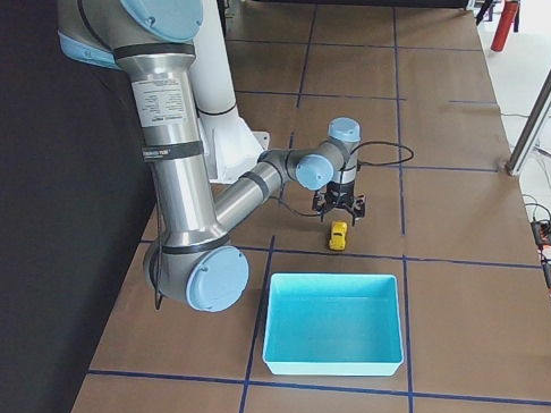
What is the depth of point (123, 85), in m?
0.617
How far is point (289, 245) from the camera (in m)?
1.261
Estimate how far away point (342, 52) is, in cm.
189.4
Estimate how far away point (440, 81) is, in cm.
177.7
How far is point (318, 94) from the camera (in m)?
1.710
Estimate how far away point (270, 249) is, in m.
1.258
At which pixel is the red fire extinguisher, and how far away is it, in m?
(508, 17), 1.956 m
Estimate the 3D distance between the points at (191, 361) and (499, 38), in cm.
207.8
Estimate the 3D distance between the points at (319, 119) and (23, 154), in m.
1.025
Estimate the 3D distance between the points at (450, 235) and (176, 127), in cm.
91.0
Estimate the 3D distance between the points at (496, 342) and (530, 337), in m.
0.092
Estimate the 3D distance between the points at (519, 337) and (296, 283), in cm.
60.2
